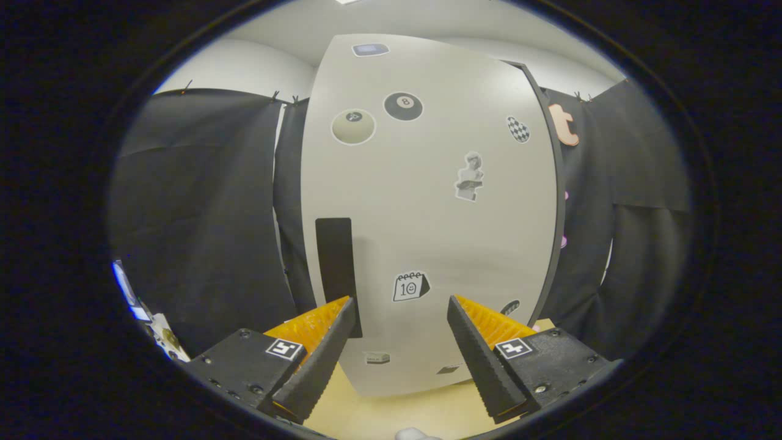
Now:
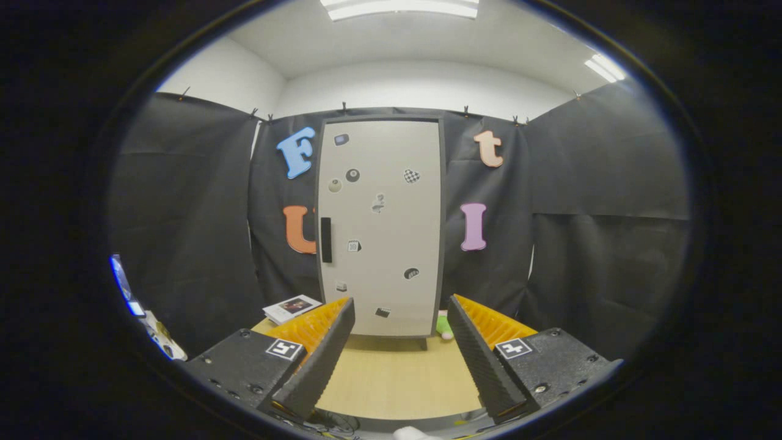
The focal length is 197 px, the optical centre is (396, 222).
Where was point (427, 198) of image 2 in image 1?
[545, 174]
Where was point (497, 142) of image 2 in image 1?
[568, 117]
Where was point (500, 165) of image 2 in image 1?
[577, 144]
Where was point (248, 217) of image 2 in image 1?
[275, 209]
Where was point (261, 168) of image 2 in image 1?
[288, 154]
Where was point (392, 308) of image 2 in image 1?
hidden
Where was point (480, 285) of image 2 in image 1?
[555, 292]
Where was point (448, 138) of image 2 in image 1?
hidden
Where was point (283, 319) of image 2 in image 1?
hidden
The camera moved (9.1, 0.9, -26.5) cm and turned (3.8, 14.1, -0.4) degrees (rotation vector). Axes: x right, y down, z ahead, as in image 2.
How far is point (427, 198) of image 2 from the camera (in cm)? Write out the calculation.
In image 1: (545, 174)
Lens distortion: too large to triangulate
Depth ≈ 57.5 cm
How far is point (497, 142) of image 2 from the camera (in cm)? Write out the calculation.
In image 1: (568, 117)
Lens distortion: too large to triangulate
Depth ≈ 106.5 cm
